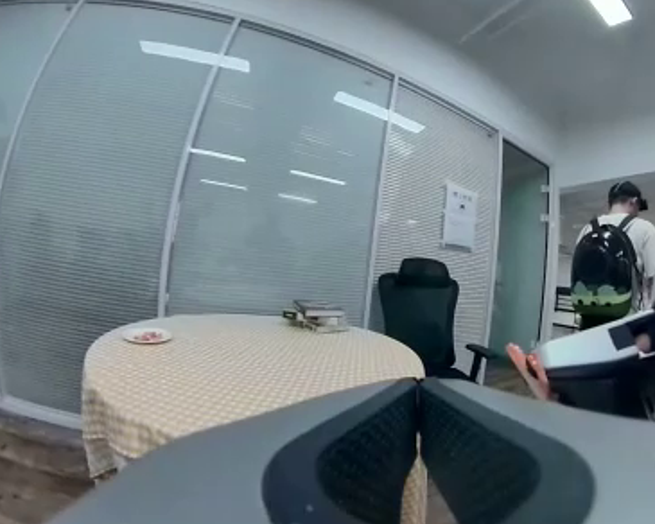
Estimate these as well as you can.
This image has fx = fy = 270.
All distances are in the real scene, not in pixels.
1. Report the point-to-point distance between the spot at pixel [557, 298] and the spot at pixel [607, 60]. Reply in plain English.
I'd say 2.70m.
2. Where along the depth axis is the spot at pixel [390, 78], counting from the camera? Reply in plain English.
Around 1.64m.
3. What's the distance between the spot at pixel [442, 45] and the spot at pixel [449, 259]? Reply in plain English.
Approximately 1.83m.
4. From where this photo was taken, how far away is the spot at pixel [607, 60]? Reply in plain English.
Roughly 1.34m.
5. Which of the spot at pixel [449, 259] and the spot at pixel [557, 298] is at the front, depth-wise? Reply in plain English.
I'd say the spot at pixel [449, 259].
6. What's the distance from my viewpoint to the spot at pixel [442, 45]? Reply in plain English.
Maybe 1.75m.
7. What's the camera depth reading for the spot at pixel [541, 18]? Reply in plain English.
Its depth is about 1.43m.
